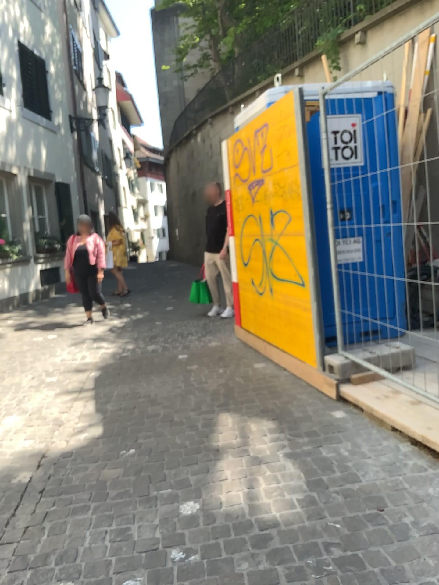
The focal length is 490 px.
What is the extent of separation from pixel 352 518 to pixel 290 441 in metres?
0.79

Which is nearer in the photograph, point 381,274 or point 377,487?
point 377,487

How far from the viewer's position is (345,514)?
82.4 inches

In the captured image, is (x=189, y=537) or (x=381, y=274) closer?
(x=189, y=537)

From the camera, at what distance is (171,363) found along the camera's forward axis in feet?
15.3

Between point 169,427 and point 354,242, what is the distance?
2.32 m

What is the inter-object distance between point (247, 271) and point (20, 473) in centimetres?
284

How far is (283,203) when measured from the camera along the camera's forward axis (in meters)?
3.87

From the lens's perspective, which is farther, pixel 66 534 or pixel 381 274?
pixel 381 274

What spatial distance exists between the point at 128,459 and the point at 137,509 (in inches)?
20.9

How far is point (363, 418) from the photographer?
302 centimetres

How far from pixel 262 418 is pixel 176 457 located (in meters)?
0.69

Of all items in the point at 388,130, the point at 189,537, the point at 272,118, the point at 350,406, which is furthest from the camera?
the point at 388,130

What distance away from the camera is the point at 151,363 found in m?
4.73

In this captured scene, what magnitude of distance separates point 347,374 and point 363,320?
1115mm

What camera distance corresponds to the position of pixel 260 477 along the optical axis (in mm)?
2471

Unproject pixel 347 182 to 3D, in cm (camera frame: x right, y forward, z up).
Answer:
(111, 427, 94)

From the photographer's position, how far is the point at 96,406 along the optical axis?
373 cm

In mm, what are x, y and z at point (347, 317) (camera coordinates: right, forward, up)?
(1153, 4430, -244)

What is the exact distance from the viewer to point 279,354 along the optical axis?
14.2ft

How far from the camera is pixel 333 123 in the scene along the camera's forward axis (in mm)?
4219

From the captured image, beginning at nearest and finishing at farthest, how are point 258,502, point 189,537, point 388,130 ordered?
point 189,537
point 258,502
point 388,130

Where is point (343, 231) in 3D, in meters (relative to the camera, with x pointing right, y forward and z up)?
(1.08, 4.32, 0.53)
